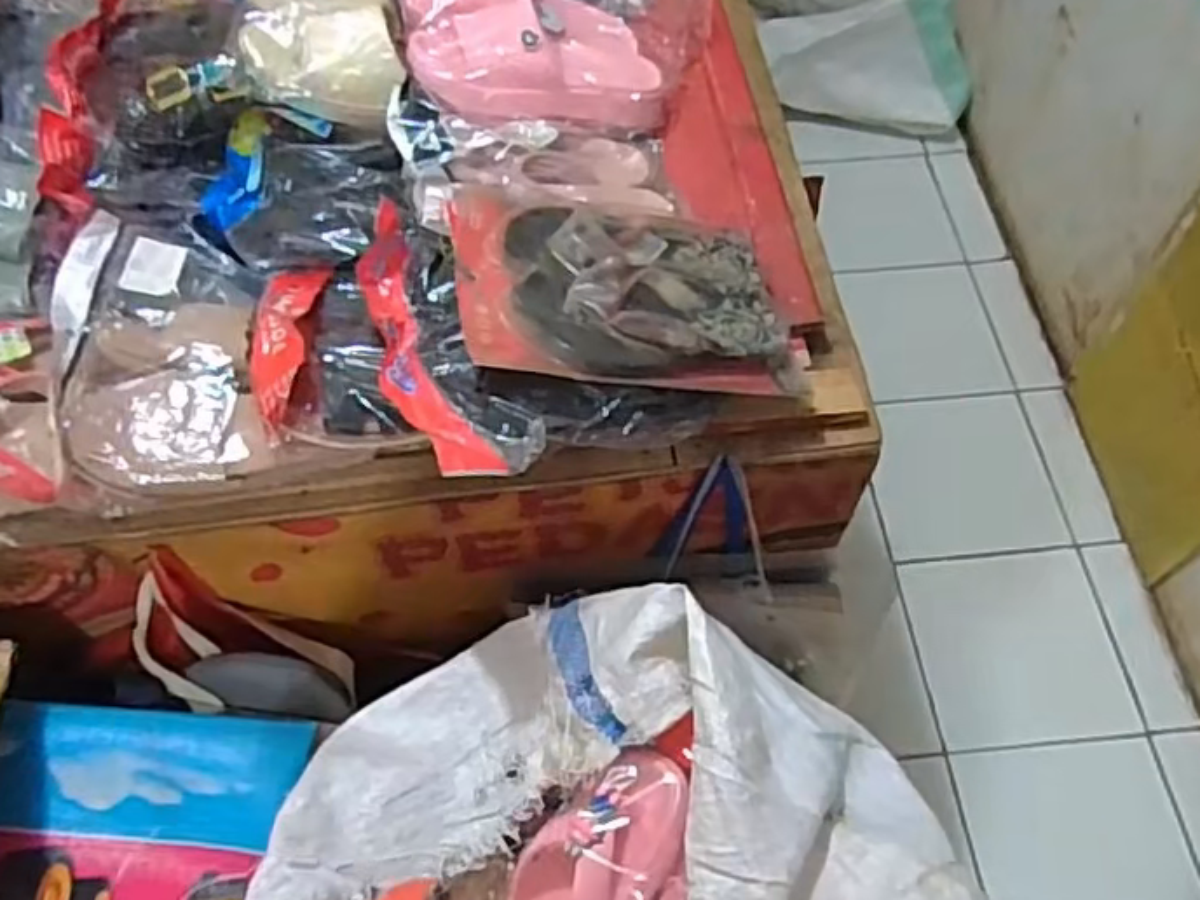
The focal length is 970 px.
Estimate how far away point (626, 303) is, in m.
0.78
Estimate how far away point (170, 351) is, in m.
0.74
